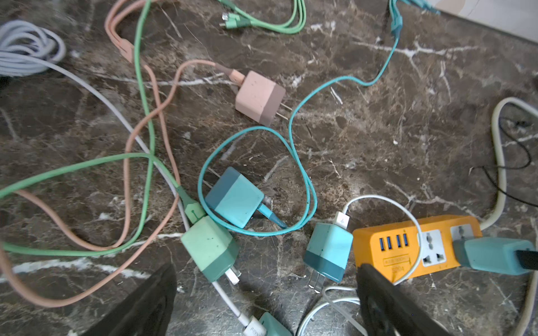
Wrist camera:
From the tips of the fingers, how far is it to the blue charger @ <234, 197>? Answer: 9.5 centimetres
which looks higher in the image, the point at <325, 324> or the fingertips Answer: the fingertips
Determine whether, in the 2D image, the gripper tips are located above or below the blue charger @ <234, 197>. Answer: below
